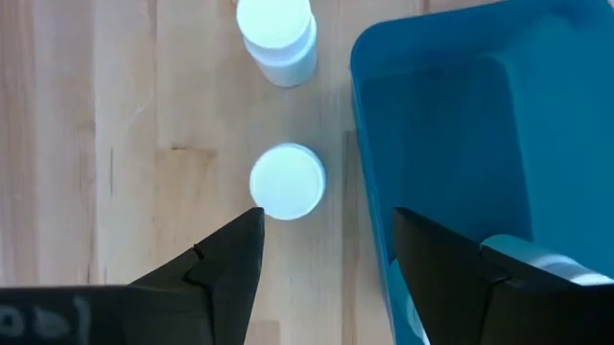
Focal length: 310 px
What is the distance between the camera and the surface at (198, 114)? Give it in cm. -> 21.9cm
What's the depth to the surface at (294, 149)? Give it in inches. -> 5.9in
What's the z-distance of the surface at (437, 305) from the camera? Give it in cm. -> 7.8cm
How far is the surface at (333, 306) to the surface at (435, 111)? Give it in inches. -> 6.0in
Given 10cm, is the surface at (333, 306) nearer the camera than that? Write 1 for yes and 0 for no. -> 0
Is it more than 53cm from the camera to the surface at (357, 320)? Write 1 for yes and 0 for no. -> 0
